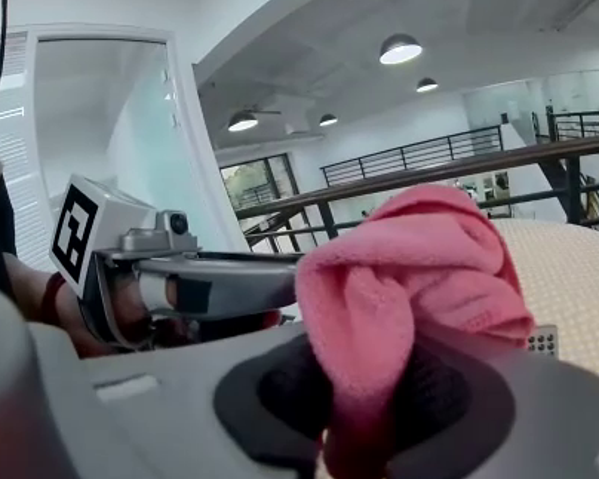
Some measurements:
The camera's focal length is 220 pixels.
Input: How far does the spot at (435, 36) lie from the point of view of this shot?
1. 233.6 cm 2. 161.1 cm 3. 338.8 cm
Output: 3
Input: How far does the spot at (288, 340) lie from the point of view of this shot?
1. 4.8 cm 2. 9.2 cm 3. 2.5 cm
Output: 2
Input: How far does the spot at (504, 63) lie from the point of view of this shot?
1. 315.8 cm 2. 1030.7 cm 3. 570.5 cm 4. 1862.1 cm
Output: 1
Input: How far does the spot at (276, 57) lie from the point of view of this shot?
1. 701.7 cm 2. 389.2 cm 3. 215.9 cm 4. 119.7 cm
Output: 2
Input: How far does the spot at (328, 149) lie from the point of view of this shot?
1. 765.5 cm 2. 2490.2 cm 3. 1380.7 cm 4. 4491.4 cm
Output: 1
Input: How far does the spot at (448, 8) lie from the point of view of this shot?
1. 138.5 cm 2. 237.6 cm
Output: 2
